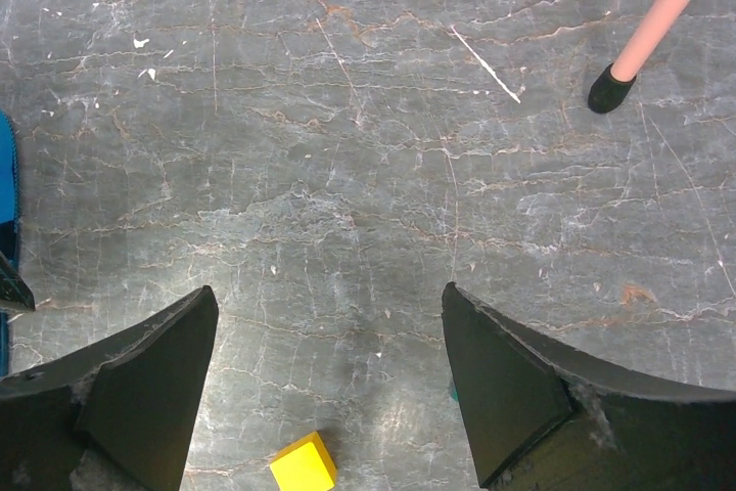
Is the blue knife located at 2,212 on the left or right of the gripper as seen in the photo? Left.
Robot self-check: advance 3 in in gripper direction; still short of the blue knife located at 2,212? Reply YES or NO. YES.
